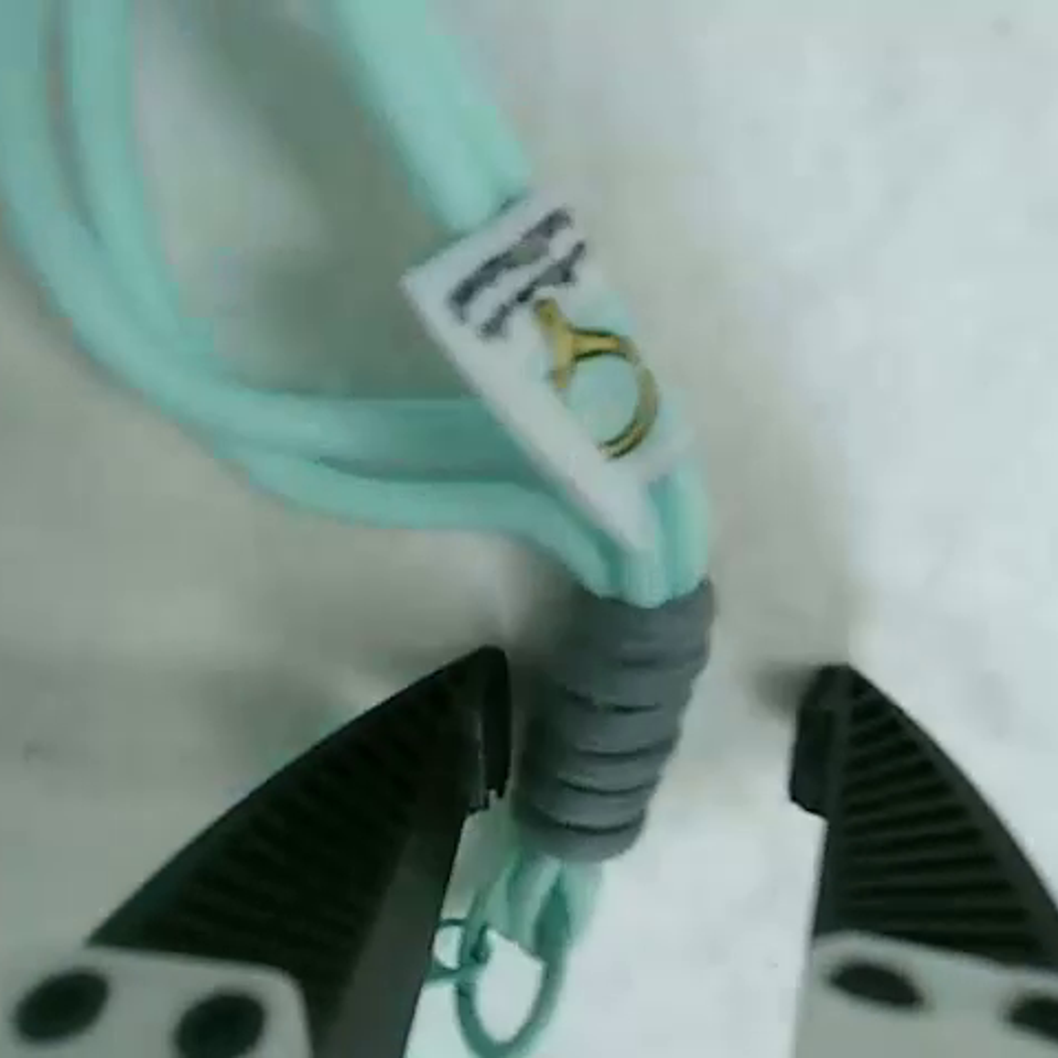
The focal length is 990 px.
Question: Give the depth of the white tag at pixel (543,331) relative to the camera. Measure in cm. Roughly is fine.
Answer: 10

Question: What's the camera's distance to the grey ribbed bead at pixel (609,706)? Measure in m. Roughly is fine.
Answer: 0.13

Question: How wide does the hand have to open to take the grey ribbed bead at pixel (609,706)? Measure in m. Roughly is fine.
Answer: 0.02

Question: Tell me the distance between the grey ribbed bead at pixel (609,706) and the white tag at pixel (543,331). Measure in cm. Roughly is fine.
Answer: 5

